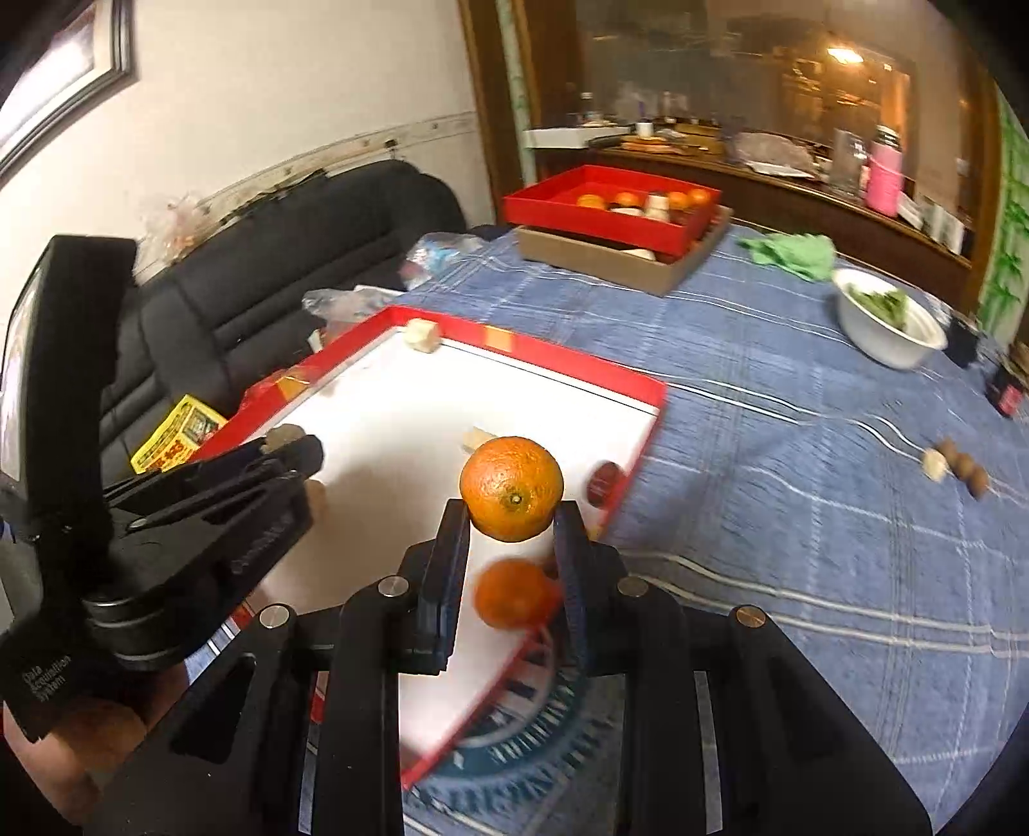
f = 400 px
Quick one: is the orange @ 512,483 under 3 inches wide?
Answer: Yes.
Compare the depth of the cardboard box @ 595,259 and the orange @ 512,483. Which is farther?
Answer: The cardboard box.
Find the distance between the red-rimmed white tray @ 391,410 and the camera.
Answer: Approximately 11.2 inches.
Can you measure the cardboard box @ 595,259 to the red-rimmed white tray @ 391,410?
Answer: Approximately 10.8 inches.
